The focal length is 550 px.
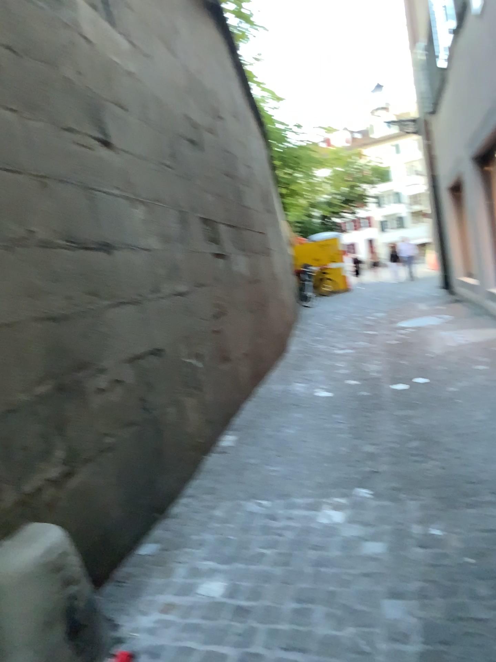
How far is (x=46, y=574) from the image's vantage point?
179 cm

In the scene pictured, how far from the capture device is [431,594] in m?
1.92

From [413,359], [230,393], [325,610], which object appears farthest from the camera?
[413,359]

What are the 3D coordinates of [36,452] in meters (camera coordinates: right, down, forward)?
(-0.85, 0.52, 2.21)

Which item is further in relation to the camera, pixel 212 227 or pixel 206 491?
pixel 212 227

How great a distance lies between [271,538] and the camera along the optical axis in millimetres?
2480

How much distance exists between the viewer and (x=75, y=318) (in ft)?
8.14

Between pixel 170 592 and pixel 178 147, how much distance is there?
9.12 feet

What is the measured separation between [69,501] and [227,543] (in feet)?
2.38

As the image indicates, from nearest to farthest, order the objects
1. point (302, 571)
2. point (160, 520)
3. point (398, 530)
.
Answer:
point (302, 571)
point (398, 530)
point (160, 520)

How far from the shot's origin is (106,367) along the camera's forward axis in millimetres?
2566

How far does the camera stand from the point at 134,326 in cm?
278

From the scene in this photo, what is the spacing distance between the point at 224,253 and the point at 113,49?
1.61m

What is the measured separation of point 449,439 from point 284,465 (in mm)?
996

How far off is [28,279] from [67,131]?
0.80 meters

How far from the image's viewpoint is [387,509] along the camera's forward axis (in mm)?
2559

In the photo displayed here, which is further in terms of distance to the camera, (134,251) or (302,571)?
(134,251)

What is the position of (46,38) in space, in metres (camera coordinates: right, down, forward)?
(-0.93, -1.33, 2.55)

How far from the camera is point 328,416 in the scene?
4.01 metres

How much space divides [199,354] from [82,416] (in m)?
1.14

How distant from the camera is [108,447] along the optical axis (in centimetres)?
252

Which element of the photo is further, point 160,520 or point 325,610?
point 160,520

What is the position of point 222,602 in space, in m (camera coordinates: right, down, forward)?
(-0.09, 1.05, 2.06)
